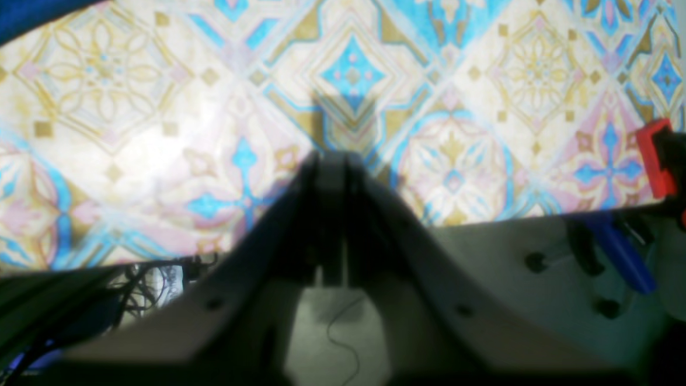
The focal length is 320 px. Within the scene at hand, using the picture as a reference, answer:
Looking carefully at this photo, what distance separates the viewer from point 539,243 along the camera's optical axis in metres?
1.111

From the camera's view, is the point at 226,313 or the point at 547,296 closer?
the point at 226,313

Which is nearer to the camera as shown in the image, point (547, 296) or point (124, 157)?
point (124, 157)

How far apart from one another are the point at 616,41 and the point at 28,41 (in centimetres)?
35.1

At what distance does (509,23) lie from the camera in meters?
0.204

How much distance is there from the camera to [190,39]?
15.9 cm

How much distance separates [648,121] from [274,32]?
27.5cm

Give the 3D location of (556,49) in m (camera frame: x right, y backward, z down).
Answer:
(0.142, -0.213, -0.095)

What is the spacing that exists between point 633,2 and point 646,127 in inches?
3.56

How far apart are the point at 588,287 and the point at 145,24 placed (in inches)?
58.97

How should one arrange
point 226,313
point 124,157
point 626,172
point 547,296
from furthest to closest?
point 547,296, point 626,172, point 124,157, point 226,313

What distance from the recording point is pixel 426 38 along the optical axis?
191mm

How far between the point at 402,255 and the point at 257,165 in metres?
0.120

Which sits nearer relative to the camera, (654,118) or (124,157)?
(124,157)

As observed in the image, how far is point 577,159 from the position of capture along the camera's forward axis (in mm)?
224

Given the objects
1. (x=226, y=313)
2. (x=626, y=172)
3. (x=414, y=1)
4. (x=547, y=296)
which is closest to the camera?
(x=226, y=313)

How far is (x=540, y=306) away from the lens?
113.8 cm

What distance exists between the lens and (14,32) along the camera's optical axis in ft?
0.461

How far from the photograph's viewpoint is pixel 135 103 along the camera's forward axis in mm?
155

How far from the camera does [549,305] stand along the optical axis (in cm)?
114.8

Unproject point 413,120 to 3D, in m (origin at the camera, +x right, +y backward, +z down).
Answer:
(0.042, -0.193, -0.044)

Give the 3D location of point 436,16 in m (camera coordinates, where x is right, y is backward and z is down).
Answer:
(0.056, -0.192, -0.106)

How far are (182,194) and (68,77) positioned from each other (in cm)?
7.4
